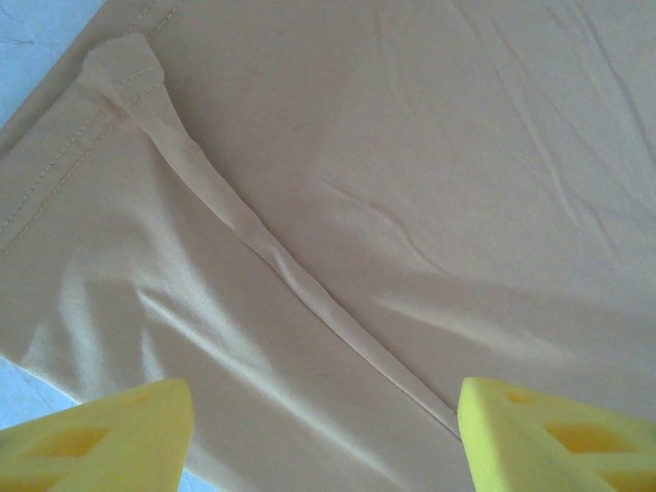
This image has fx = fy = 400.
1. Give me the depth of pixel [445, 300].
18.5 cm
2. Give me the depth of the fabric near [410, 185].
17.0 cm
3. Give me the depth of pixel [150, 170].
15.4 cm
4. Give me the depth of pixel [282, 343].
17.7 cm
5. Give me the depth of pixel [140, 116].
14.9 cm
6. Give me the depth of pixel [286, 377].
18.1 cm
